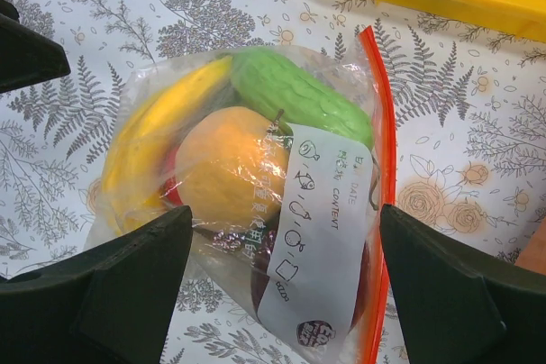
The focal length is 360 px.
How far must the fingertips go to be at the white label at pixel (x=285, y=246) in cm? Round it. Number only.
Answer: 5
